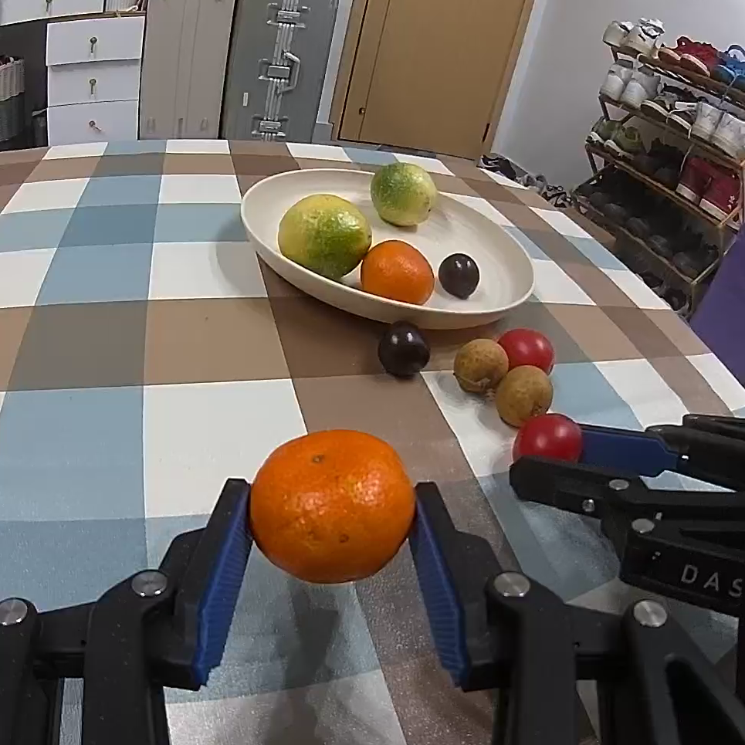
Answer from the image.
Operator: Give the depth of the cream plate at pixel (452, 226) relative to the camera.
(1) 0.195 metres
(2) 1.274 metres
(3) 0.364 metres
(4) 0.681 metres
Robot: (3) 0.364 metres
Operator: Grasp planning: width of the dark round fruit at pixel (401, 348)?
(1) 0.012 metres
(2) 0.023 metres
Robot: (2) 0.023 metres
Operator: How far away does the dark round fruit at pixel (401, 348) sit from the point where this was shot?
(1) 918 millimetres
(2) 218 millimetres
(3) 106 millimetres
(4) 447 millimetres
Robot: (2) 218 millimetres
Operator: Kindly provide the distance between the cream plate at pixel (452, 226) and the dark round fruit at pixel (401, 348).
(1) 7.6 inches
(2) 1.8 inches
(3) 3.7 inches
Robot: (1) 7.6 inches
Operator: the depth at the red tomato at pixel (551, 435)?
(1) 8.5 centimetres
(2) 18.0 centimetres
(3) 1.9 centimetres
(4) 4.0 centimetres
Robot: (2) 18.0 centimetres
